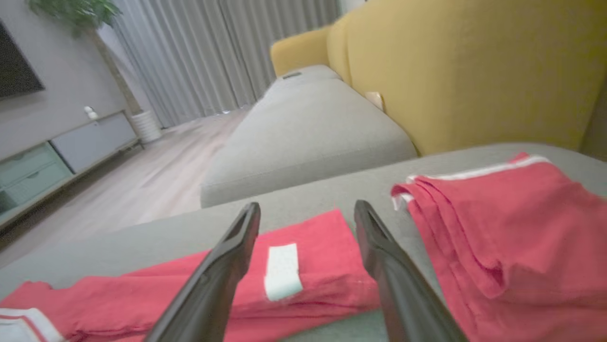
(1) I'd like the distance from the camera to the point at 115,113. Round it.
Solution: 2.4 metres
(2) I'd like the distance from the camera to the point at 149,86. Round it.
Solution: 3.4 metres
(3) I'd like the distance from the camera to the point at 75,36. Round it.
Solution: 2.5 metres
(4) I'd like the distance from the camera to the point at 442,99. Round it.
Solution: 0.4 metres
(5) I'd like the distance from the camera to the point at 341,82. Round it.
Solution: 1.2 metres
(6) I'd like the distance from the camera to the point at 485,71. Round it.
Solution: 0.4 metres
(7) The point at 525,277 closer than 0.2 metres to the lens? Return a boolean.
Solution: true
